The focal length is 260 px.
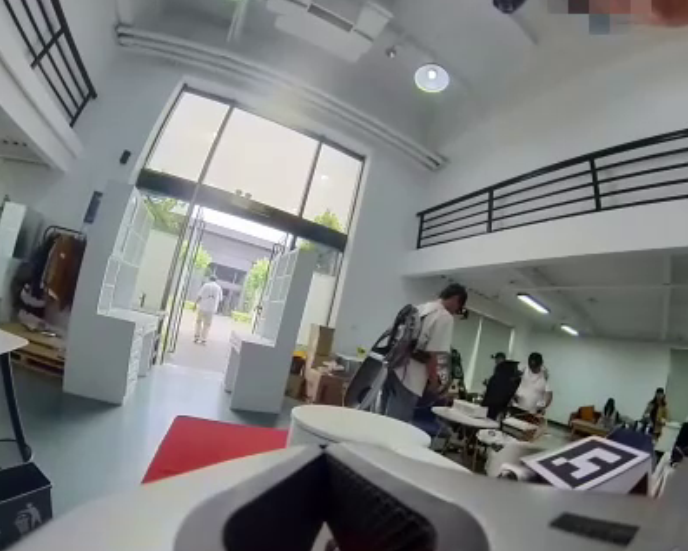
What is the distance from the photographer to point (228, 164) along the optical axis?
3553mm

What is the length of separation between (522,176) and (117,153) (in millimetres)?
5139

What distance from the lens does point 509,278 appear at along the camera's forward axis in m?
3.823

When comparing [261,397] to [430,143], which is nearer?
[261,397]

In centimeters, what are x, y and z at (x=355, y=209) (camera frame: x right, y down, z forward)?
(18.8, -106.3, 422.5)

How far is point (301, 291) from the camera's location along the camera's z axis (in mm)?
2668

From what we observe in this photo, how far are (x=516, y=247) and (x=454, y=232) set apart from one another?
1.249 metres

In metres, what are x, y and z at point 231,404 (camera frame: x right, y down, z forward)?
(-1.046, 1.199, 2.117)

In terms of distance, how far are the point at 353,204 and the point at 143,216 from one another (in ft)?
10.120

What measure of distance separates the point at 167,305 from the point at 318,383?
2226mm

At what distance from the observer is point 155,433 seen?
1.270 m

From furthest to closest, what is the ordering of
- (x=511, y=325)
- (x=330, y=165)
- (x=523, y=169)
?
(x=511, y=325) > (x=330, y=165) > (x=523, y=169)

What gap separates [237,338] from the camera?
256.4cm

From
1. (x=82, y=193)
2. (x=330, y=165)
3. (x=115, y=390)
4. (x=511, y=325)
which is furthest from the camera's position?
(x=511, y=325)

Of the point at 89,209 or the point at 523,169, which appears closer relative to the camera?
the point at 89,209

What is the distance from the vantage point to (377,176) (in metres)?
4.404

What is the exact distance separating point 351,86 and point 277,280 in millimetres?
3511

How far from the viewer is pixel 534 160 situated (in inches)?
119.72

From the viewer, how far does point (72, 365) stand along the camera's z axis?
130.6 centimetres

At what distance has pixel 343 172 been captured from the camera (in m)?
4.402

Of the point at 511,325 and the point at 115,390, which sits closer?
the point at 115,390

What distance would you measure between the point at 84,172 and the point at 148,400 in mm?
2876

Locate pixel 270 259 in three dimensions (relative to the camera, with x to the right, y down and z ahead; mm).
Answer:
(-1089, -250, 3804)
